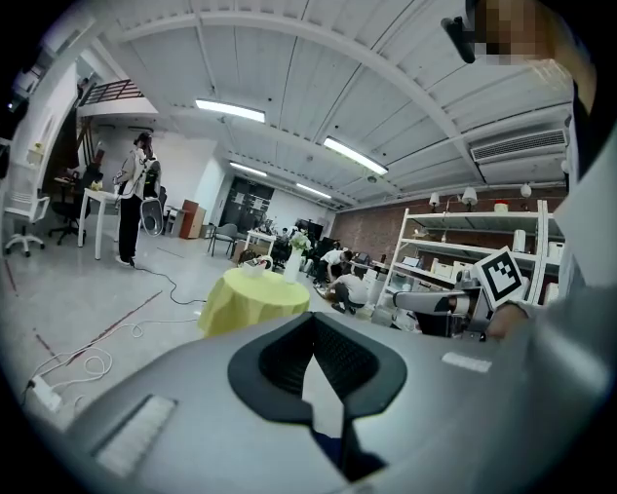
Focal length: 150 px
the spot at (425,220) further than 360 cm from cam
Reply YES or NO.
NO

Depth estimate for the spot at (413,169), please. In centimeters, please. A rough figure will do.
231 cm

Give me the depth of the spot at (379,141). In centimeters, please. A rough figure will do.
202 cm

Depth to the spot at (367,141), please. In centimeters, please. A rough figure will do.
212 cm

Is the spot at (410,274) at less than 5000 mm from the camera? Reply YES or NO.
YES

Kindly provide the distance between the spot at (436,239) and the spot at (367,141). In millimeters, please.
2013 mm

